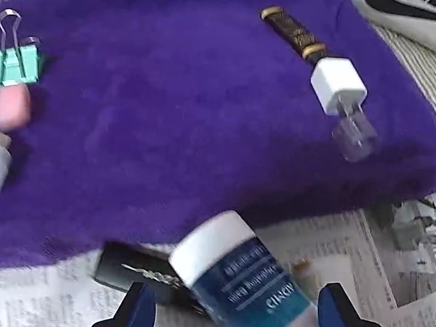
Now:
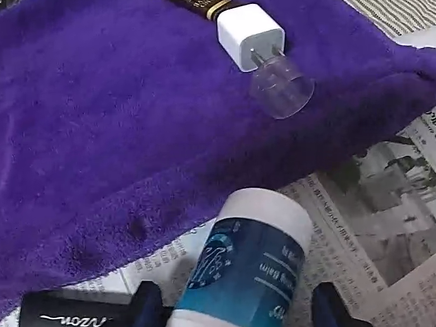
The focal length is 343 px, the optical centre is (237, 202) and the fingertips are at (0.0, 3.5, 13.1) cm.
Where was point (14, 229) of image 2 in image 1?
[106, 183]
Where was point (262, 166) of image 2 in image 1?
[328, 193]
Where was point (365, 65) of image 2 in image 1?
[419, 140]
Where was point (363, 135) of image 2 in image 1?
[405, 192]
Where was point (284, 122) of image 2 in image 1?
[351, 165]
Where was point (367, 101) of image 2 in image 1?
[415, 168]
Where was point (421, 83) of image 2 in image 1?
out of view
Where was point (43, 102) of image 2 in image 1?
[148, 77]
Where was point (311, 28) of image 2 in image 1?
[382, 93]
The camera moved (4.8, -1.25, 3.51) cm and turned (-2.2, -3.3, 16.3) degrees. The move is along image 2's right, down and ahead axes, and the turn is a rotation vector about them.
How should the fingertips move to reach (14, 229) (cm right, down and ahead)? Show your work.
Same point in image 1: (106, 183)
Lens distortion: too large to triangulate
Depth by eye ≈ 14.5 cm
Right of the camera ≈ -11.1 cm
Down from the camera ≈ 1.3 cm
Offset = (right, down, depth) − fingertips = (-11.1, 1.3, 14.5) − (0.0, 3.5, 13.1) = (-11.1, -2.2, 1.4) cm
Between the fingers? no
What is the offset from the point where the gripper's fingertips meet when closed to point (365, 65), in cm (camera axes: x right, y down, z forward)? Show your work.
Same point in image 1: (419, 140)
Lens distortion: too large to triangulate
Depth by eye ≈ 15.6 cm
Right of the camera ≈ 6.5 cm
Down from the camera ≈ -7.0 cm
Offset = (right, down, depth) − fingertips = (6.5, -7.0, 15.6) − (0.0, 3.5, 13.1) = (6.5, -10.5, 2.5) cm
Between the fingers? no
